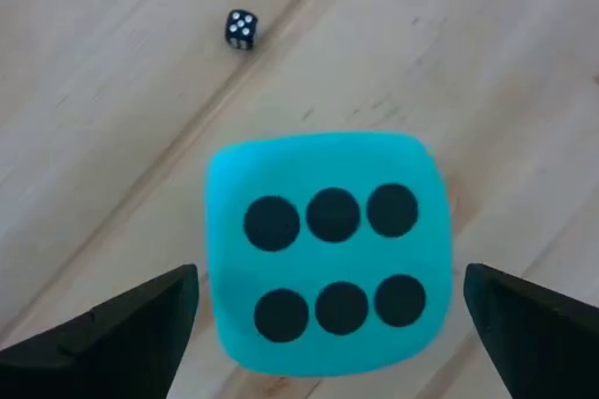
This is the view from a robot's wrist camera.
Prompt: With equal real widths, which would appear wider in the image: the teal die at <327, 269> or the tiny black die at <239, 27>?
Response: the teal die

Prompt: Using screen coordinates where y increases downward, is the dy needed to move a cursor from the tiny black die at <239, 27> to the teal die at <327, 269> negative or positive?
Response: positive

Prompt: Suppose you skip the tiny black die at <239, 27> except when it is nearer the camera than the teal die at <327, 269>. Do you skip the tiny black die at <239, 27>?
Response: yes

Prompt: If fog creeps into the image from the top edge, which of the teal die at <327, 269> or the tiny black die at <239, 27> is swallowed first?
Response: the tiny black die

